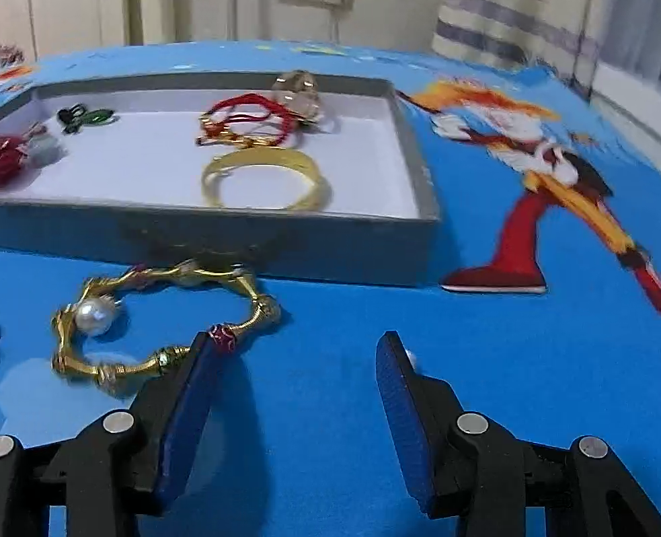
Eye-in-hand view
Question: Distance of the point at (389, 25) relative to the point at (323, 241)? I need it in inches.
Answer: about 36.5 inches

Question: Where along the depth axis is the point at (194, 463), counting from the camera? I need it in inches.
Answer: about 4.0 inches

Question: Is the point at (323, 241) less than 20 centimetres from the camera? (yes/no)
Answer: yes

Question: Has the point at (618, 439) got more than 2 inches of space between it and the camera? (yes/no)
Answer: yes

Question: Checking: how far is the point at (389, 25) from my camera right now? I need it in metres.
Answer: about 0.864 metres

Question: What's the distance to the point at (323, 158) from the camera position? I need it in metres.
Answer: about 0.232 metres

